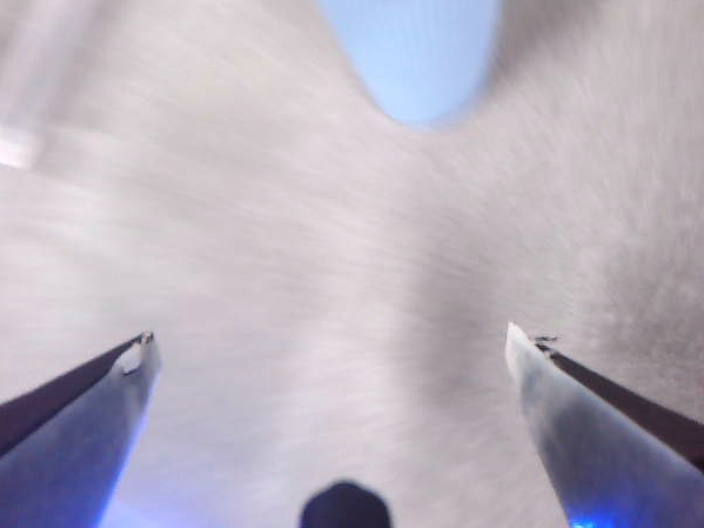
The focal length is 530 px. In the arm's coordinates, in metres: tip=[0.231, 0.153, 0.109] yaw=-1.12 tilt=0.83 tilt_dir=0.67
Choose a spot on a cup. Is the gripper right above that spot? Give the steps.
Cup: at (413, 34)
Spot straight below the gripper: (394, 408)
Error right in the picture ≈ 0.023 m
Error up in the picture ≈ 0.126 m
Picture right, in the arm's axes = (cos(yaw), sin(yaw)) = (cos(-1.12), sin(-1.12)) = (0.436, -0.900)
Picture up, in the arm's axes = (-sin(yaw), cos(yaw)) = (0.900, 0.436)
Move = error right × picture right + error up × picture up = 0.023 × (0.436, -0.900) + 0.126 × (0.900, 0.436) = (0.123, 0.034) m
New position = tip + move = (0.231, 0.153) + (0.123, 0.034) = (0.354, 0.187) m
Length of the move = √(0.123² + 0.034²) = 0.128 m
Lined up (within 0.02 m)? 0.128 ≥ 0.02, so no
